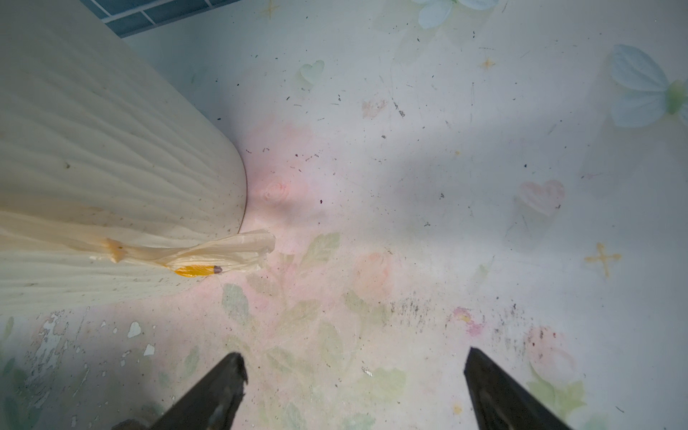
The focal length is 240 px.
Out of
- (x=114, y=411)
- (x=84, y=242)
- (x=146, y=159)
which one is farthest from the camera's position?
(x=114, y=411)

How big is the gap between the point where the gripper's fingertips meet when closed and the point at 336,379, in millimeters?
170

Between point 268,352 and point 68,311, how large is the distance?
32.1 centimetres

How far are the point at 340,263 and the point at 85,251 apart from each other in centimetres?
19.0

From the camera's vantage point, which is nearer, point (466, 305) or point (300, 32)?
point (466, 305)

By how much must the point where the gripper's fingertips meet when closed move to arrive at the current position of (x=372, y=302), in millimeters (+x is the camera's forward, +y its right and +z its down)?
(149, 25, 24)

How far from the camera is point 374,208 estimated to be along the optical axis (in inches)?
10.39

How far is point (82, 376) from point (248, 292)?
9.98 inches

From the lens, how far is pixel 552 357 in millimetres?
203

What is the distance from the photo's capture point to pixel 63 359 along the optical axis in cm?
32.3

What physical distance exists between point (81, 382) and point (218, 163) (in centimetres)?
32.6

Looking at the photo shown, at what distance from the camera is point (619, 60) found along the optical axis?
0.785 ft

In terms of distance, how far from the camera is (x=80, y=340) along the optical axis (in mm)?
323

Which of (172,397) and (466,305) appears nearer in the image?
(466,305)

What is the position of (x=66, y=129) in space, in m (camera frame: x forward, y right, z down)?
(0.135, -0.157, -0.049)

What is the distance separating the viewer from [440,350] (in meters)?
0.222

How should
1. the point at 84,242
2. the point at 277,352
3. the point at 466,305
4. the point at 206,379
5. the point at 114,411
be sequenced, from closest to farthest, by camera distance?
the point at 206,379, the point at 84,242, the point at 466,305, the point at 277,352, the point at 114,411

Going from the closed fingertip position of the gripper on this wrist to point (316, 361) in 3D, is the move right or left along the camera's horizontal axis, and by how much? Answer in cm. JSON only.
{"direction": "left", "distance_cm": 3.2}

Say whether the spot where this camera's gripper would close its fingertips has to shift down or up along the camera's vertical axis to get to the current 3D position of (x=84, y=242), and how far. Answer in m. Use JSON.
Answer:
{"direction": "up", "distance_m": 0.040}

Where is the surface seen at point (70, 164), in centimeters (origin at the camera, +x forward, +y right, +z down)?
(13.7, -15.8, -3.1)

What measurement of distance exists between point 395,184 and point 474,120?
10.5 centimetres

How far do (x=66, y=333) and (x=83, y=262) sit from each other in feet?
0.963

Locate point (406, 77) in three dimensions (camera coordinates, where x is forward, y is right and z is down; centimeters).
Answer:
(28.8, 7.1, -16.2)

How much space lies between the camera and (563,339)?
204 mm

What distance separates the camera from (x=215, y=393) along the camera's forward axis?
76 millimetres

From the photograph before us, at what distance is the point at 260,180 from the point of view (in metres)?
0.305
